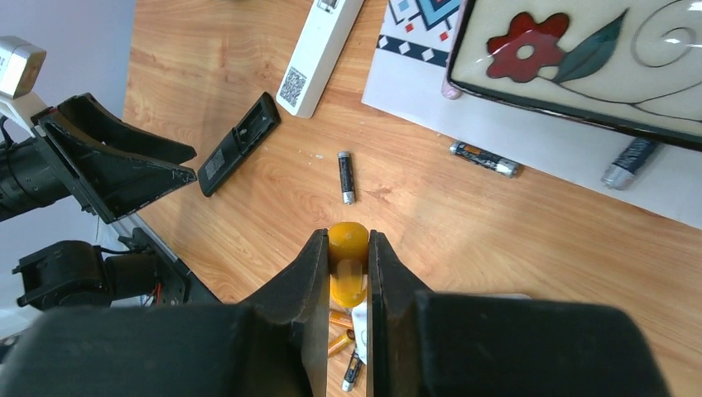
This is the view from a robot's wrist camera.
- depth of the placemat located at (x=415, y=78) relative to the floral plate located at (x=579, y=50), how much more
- 7.0 centimetres
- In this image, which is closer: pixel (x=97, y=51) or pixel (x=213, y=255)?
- pixel (x=213, y=255)
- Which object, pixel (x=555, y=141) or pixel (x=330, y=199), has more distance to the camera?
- pixel (x=330, y=199)
